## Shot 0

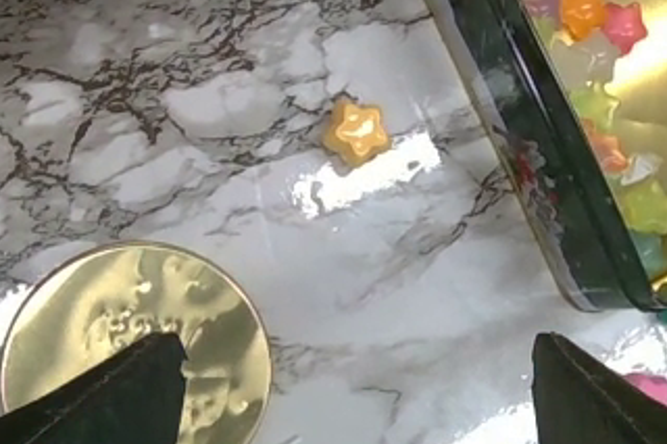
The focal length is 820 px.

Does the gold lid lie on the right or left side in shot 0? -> Left.
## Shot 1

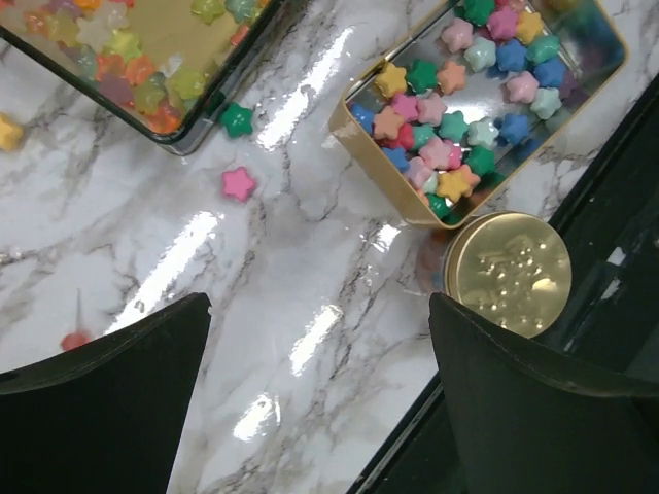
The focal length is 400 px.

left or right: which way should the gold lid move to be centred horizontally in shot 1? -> Left.
